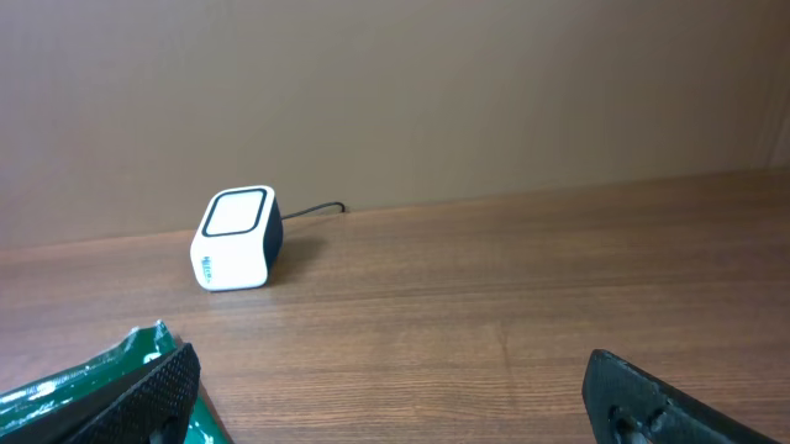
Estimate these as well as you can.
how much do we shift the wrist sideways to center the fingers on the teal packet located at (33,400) 29.8 cm left
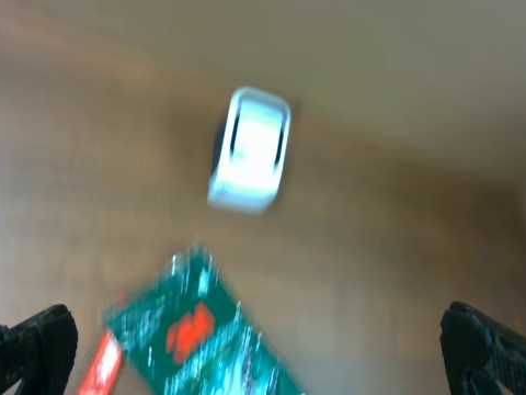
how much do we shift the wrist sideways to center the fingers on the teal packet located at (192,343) 7.9 cm left
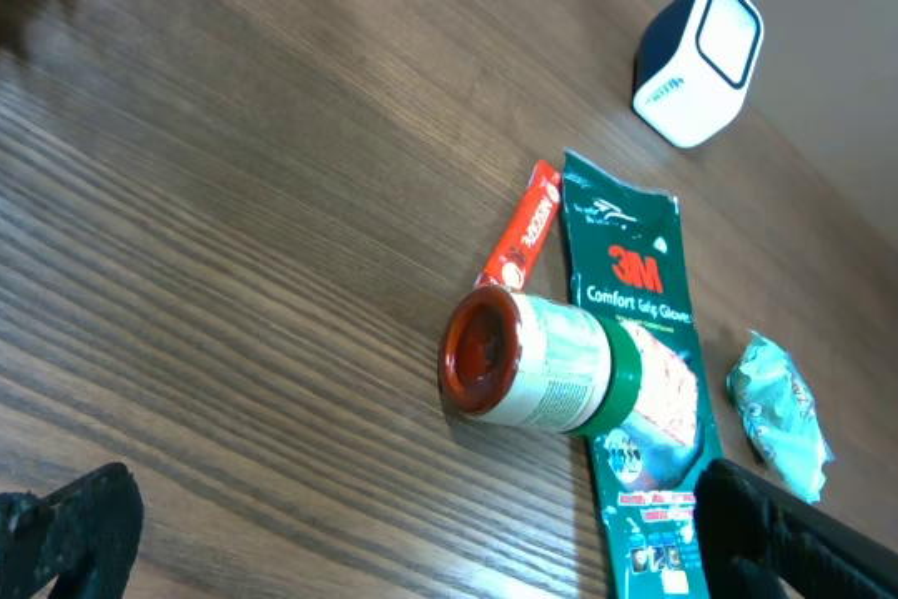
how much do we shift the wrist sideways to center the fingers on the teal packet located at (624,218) 15.1 cm right
